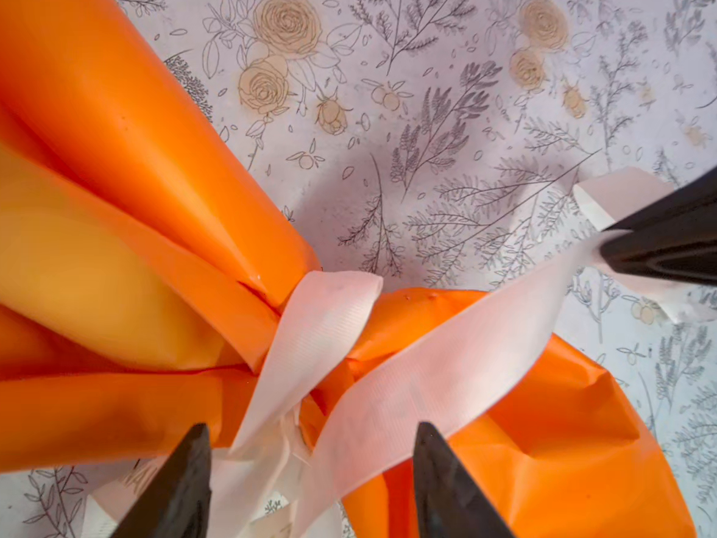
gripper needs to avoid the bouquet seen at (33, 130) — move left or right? right
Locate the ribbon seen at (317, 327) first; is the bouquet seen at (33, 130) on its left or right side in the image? left
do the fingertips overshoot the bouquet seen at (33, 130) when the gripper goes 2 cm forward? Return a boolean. false
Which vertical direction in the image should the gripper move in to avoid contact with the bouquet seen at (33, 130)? down
